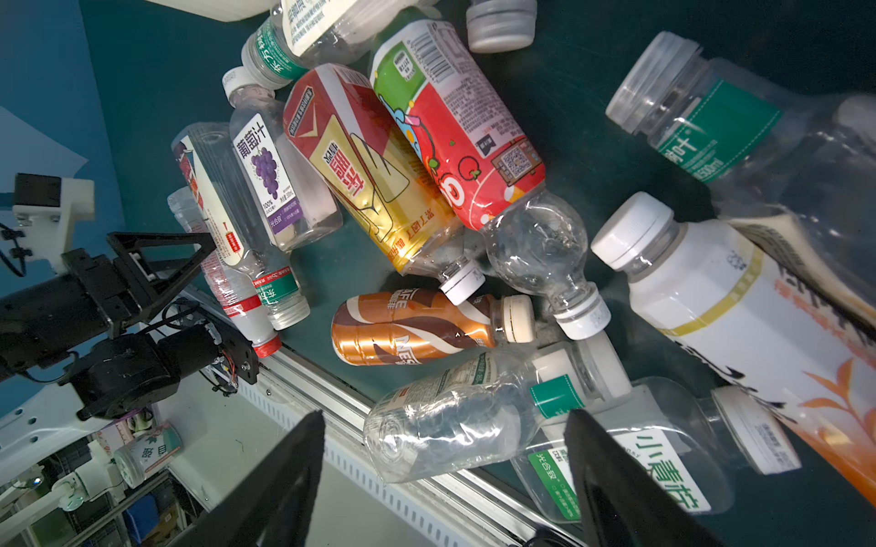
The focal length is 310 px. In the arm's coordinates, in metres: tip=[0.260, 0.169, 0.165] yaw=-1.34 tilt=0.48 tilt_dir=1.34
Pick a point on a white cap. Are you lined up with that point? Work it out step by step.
White cap: pixel (637, 223)
Spot straight below the gripper: (527, 282)
Offset right in the image ~ 0.058 m
Offset up in the image ~ 0.052 m
Image right, in the arm's axes = (cos(yaw), sin(yaw)) = (cos(-1.34), sin(-1.34)) = (0.229, -0.973)
Image up, in the arm's axes = (-sin(yaw), cos(yaw)) = (0.973, 0.229)
Move = offset right * image right + offset up * image up = 0.058 * (0.229, -0.973) + 0.052 * (0.973, 0.229) = (0.064, -0.045) m
Target = tip + move = (0.260, 0.169) + (0.064, -0.045) = (0.324, 0.124) m
Length of the move = sqrt(0.064**2 + (-0.045)**2) = 0.078 m
Lined up (within 0.02 m)? 0.078 >= 0.02, so no
